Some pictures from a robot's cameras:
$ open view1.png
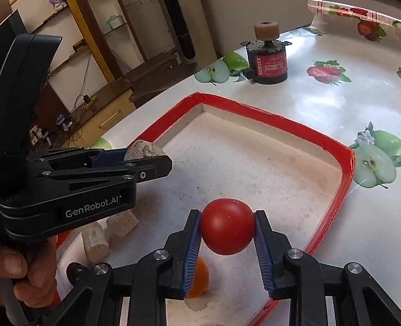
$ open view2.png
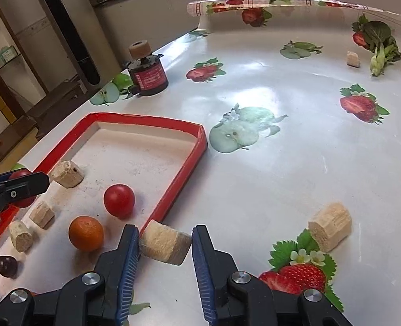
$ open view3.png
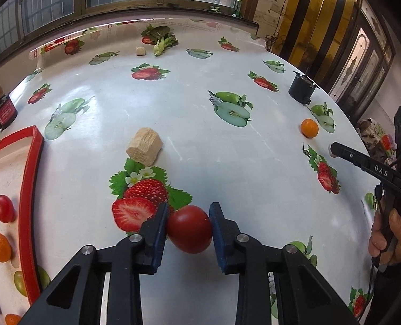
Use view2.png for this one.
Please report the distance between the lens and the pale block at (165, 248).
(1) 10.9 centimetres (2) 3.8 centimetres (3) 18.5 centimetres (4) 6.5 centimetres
1
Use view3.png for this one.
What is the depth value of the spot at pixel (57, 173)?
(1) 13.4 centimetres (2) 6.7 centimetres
1
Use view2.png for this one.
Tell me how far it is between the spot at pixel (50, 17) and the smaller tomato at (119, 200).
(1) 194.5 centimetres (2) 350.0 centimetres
1
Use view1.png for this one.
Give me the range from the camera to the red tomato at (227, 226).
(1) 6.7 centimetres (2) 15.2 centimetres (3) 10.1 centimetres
3
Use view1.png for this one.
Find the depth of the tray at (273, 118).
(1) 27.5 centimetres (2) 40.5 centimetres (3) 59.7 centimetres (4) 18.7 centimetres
4
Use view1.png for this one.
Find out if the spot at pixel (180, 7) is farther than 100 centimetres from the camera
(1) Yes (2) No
1
